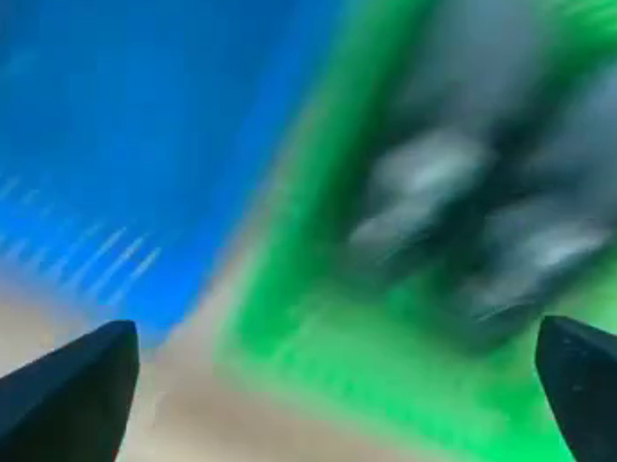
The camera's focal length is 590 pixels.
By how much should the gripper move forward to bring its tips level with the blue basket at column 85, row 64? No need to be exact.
approx. 12 centimetres

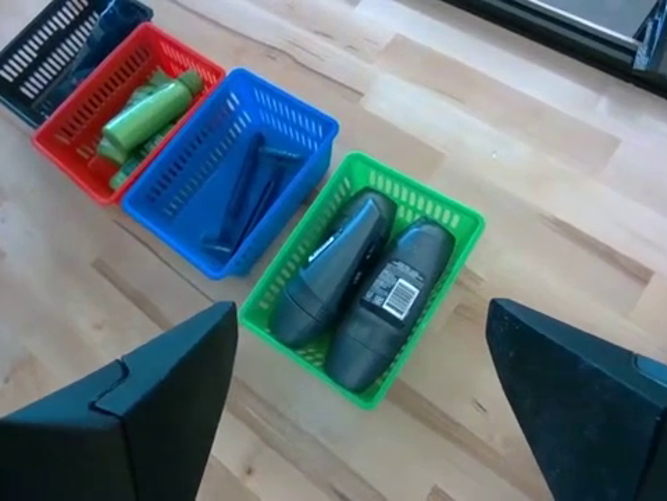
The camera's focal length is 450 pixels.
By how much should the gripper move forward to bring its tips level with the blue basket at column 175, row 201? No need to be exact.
approx. 29 centimetres

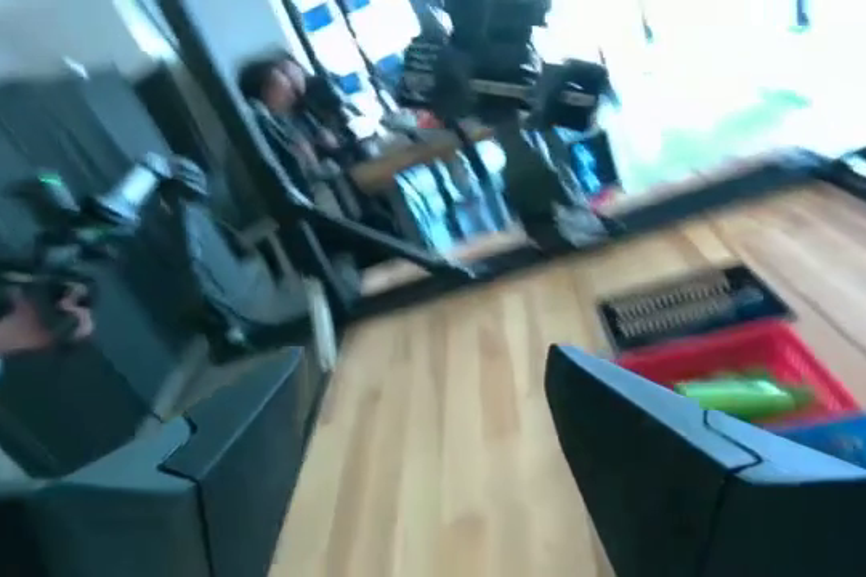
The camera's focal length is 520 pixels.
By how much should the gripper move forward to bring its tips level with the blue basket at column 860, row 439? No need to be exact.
approx. 20 centimetres

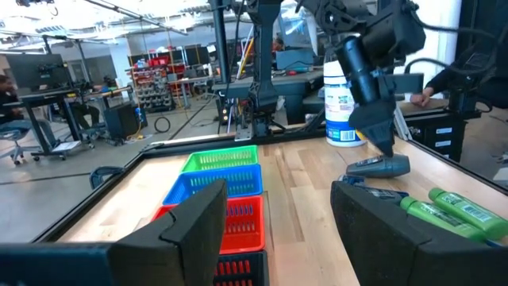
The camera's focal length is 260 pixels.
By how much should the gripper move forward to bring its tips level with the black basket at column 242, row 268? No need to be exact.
approx. 11 centimetres

